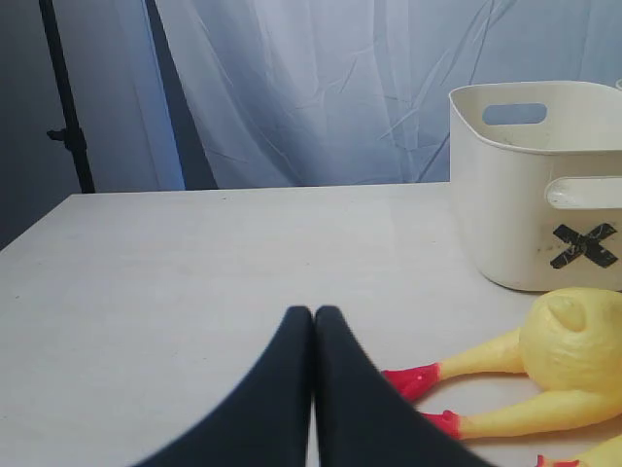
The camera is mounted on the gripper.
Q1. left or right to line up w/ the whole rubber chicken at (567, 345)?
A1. right

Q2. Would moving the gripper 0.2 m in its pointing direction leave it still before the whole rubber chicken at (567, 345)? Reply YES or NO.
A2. NO

